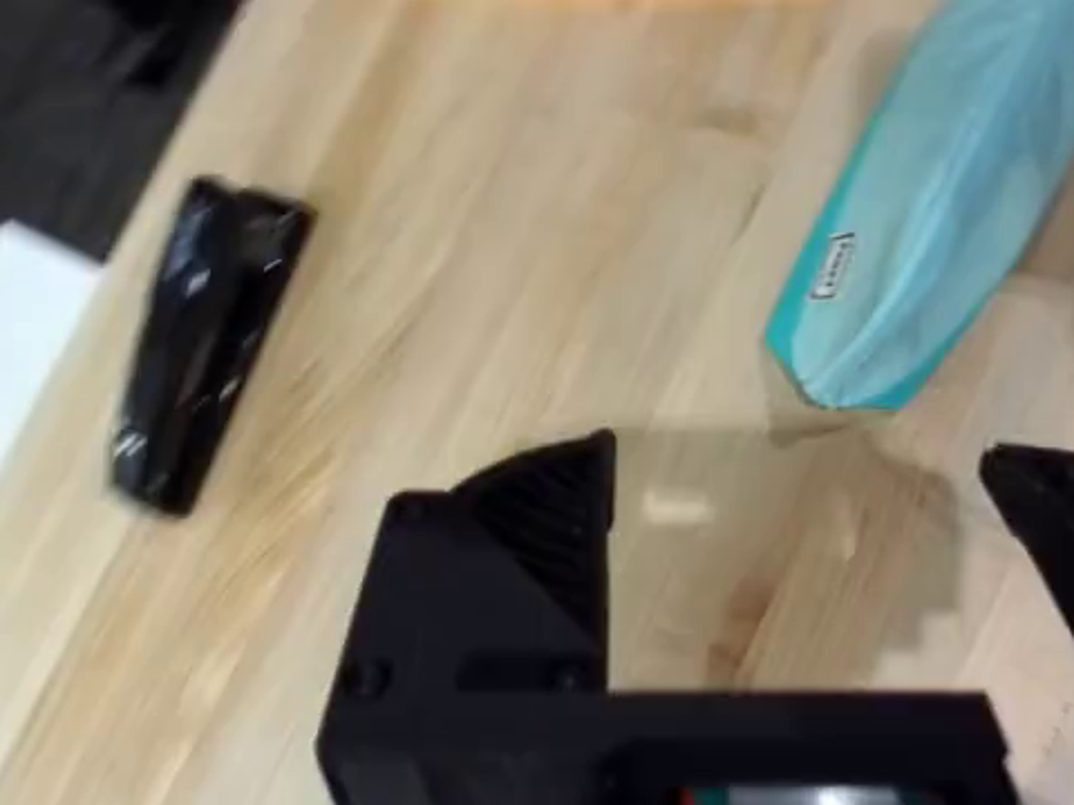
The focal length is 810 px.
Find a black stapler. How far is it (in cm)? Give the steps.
Location: (209, 336)
Edge pixels: (145, 323), (251, 367)
Size in the image = √((251 - 145)² + (367 - 323)²) = 115 px
True size ≈ 5.9 cm
Distance from the camera = focal length × true size / size in the image = 810 × 5.9 / 115 = 41.6 cm
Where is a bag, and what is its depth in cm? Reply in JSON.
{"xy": [949, 191], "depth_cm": 32.0}
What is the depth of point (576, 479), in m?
0.175
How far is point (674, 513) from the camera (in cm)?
40.4
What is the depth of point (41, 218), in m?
1.500
